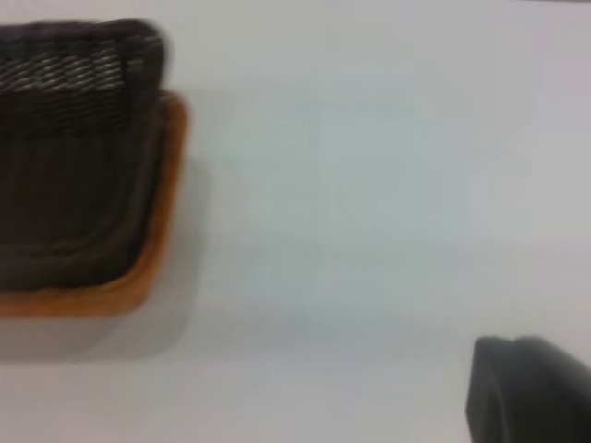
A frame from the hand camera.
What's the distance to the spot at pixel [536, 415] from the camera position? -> 9.2 cm.
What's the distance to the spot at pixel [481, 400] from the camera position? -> 11.9 cm.
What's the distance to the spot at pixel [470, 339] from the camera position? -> 38.8 cm.
